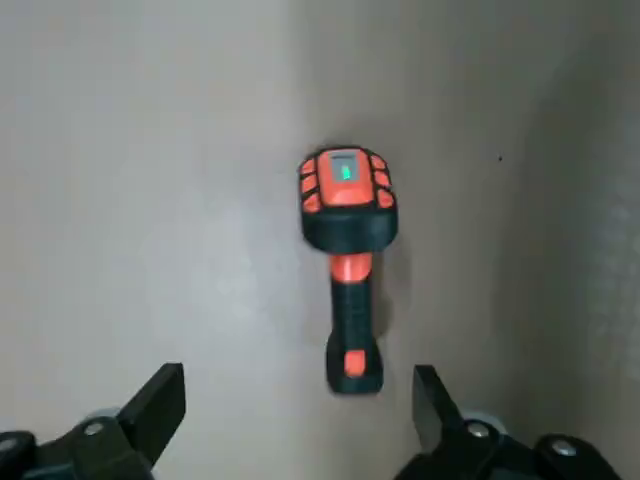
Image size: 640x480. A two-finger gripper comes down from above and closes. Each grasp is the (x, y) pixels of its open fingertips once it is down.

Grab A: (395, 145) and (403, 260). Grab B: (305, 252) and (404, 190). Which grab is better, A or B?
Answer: B

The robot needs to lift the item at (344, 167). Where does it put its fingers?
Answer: [[289, 218], [404, 200]]

